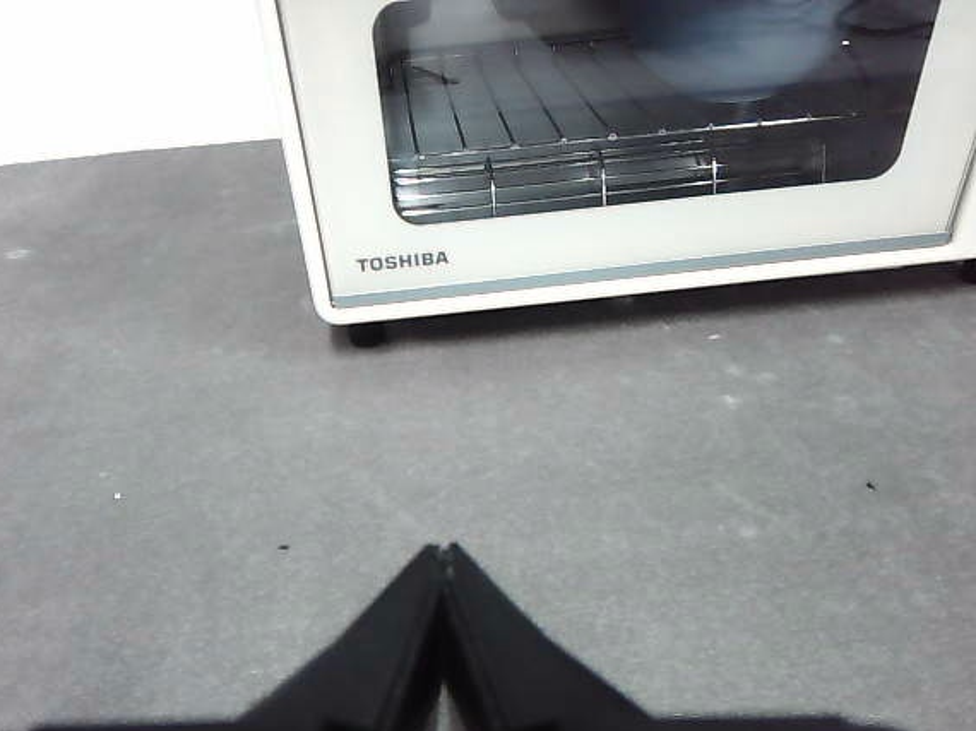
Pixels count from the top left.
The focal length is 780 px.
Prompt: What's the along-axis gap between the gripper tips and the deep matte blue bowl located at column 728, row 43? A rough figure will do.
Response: approx. 23 centimetres

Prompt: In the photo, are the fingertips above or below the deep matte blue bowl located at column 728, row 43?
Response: below

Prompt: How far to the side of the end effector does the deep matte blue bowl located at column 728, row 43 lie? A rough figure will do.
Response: 11 centimetres right

